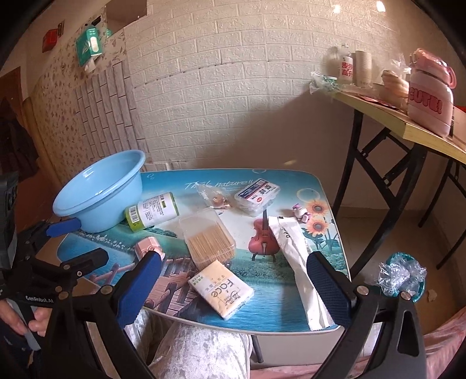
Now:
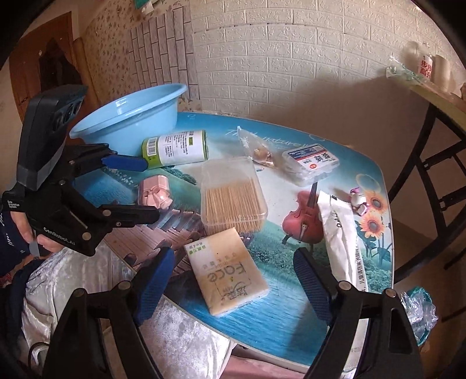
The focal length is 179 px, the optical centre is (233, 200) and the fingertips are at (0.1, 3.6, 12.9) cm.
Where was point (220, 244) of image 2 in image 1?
[212, 272]
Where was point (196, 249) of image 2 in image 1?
[197, 280]
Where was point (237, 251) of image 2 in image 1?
[224, 273]
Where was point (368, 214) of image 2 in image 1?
[312, 219]
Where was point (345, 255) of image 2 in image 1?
[297, 254]
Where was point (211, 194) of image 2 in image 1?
[192, 241]
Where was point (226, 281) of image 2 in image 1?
[224, 293]
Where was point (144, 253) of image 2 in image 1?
[158, 296]
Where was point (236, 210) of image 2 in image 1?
[213, 248]
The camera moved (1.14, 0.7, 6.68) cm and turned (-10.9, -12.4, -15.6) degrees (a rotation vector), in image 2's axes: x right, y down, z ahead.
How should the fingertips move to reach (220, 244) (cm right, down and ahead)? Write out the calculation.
Match in image 1: (212, 272)
Lens distortion: too large to triangulate
Depth by eye ≈ 13.2 cm
Right of the camera ≈ -1.0 cm
Down from the camera ≈ 3.4 cm
From the fingertips = (right, down, depth) - fingertips = (-1.0, 3.4, 13.2) - (0.1, 3.6, 12.9) = (-1.1, -0.2, 0.3) cm
Would the fingertips close on that exact spot? yes
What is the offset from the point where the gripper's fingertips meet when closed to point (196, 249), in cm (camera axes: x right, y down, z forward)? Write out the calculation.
Match in image 1: (197, 280)
Lens distortion: too large to triangulate
Depth by eye ≈ 13.0 cm
Right of the camera ≈ -2.8 cm
Down from the camera ≈ 3.7 cm
From the fingertips = (right, down, depth) - fingertips = (-2.8, 3.7, 13.0) - (0.1, 3.6, 12.9) = (-2.9, 0.1, 0.1) cm
Would the fingertips close on that exact spot? maybe
